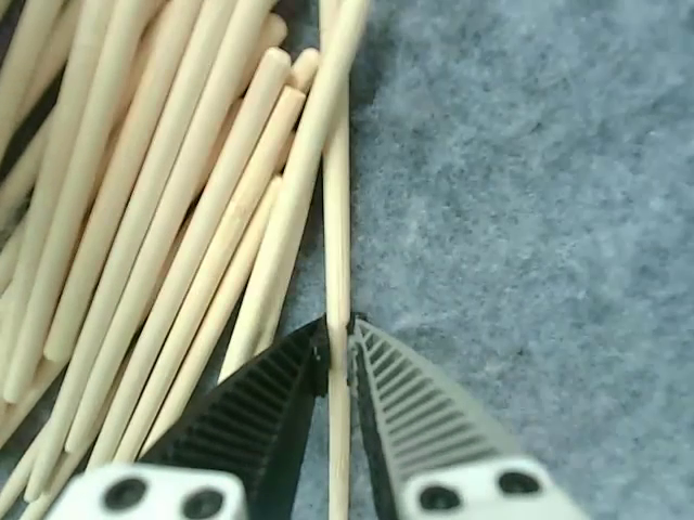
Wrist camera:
[INFO] camera proximity the surface at column 654, row 458 vs the surface at column 257, row 31: The surface at column 257, row 31
[INFO] estimated depth of the surface at column 524, row 69: 99mm
[INFO] viewer distance to the surface at column 73, row 156: 110mm
